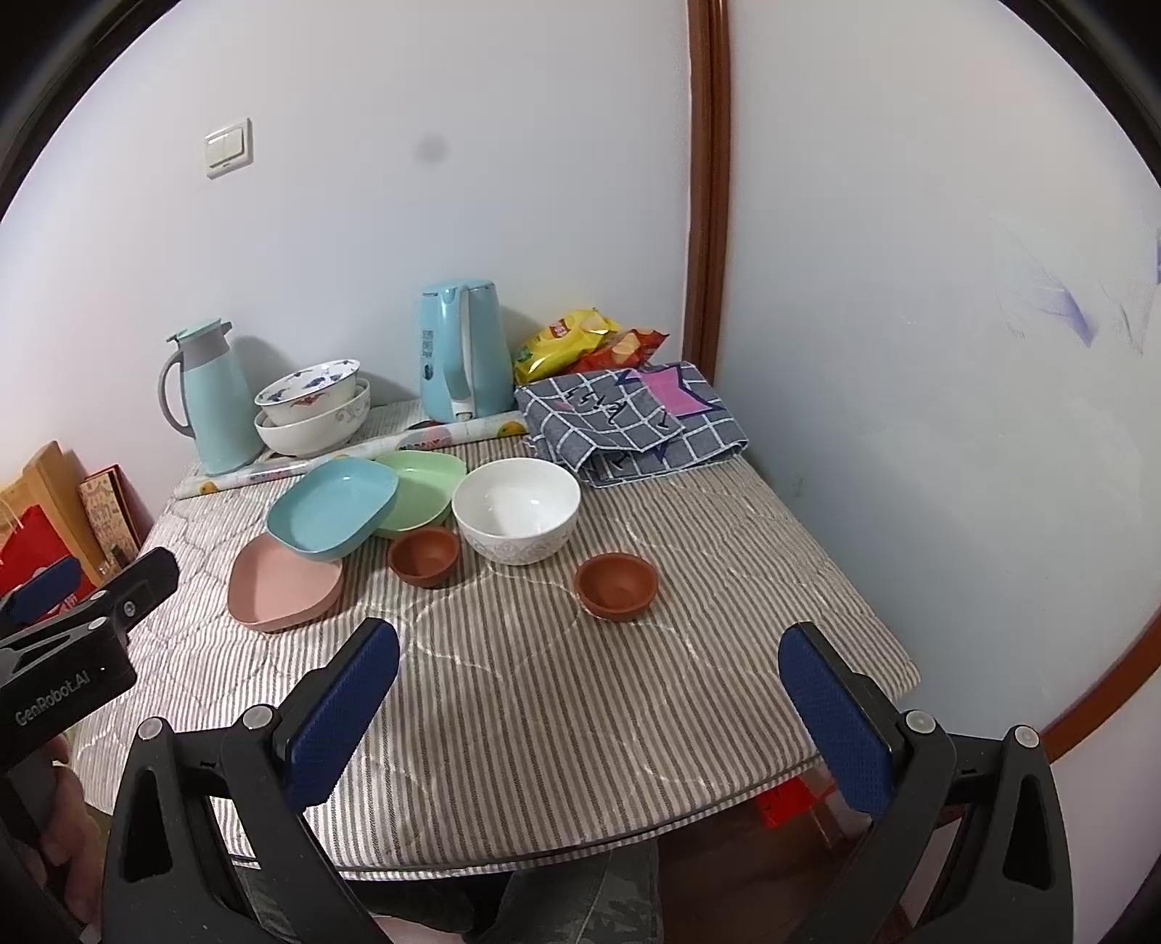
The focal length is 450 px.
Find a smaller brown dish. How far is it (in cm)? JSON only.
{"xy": [614, 584], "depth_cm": 39.6}
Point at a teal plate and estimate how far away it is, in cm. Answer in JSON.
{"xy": [332, 509], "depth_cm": 43.3}
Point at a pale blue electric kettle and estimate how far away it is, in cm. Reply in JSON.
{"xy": [465, 361], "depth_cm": 56.5}
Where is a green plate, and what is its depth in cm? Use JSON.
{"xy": [429, 476], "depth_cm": 52.7}
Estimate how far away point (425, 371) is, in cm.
59.7
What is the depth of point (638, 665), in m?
0.340
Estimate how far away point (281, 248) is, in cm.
50.9
